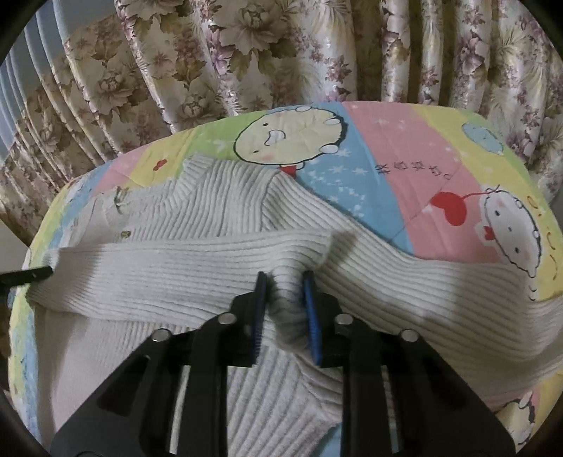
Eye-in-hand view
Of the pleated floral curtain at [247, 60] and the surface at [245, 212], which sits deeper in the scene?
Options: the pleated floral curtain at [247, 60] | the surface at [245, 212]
the pleated floral curtain at [247, 60]
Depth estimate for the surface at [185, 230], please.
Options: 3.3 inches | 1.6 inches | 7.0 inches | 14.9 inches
7.0 inches
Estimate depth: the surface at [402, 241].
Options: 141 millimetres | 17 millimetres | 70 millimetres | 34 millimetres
141 millimetres
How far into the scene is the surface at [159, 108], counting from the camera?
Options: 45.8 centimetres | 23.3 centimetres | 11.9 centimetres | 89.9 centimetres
45.8 centimetres
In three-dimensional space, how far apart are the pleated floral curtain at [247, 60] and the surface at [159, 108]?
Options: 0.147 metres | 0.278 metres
0.278 metres
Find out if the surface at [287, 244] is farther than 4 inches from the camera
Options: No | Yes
Yes
